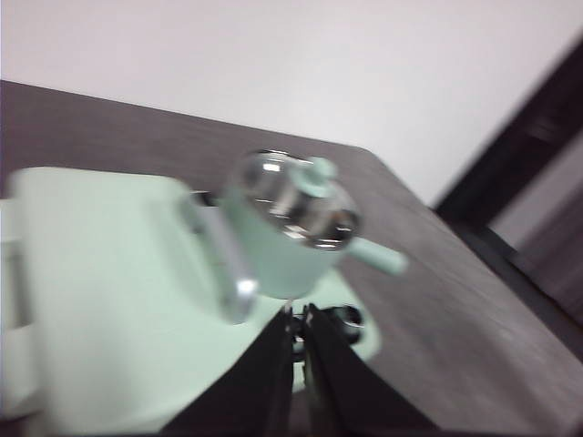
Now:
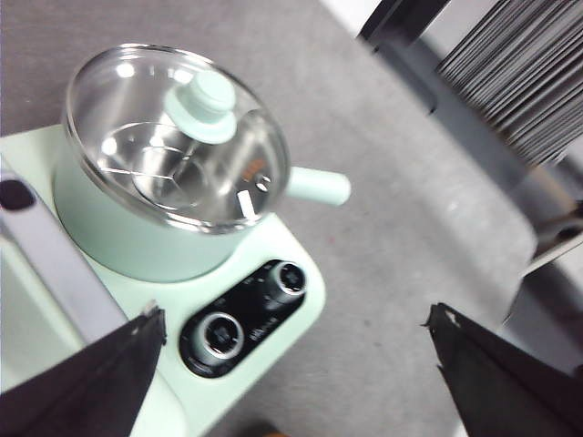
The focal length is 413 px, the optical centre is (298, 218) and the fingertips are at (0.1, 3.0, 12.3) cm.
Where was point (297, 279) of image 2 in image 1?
[356, 317]
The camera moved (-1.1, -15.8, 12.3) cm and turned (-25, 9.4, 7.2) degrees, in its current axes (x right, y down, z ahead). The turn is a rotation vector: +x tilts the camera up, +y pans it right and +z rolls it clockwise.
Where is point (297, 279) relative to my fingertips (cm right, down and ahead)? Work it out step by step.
In image 1: (356, 317)
Lens distortion: small
With the camera's turn undone = (356, 317) rotated by (25, -9.4, -7.2) degrees = (287, 130)
Shift in y = 130 − 279 = -149 px
Pixels from centre = 130 − 218 = -88 px
Depth = (focal length × move down − pixels from centre × move ahead) / shift = (413 × (-15.8) − (-88) × 12.3) / (-149) = (-6525.4 − (-1082.4)) / (-149) = -5443 / (-149) = 36.5 cm
Right of the camera = (x − centre x) × depth / focal length = (297 − 298) × 36.5 / 413 = -0.1 cm
Down from the camera = (y − centre y) × depth / focal length = (279 − 218) × 36.5 / 413 = 5.4 cm
From the fingertips = (right, down, depth) − fingertips = (-0.1, 5.4, 36.5) − (0.1, 3.0, 12.3) = (-0.2, 2.4, 24.2) cm
Between the fingers? no
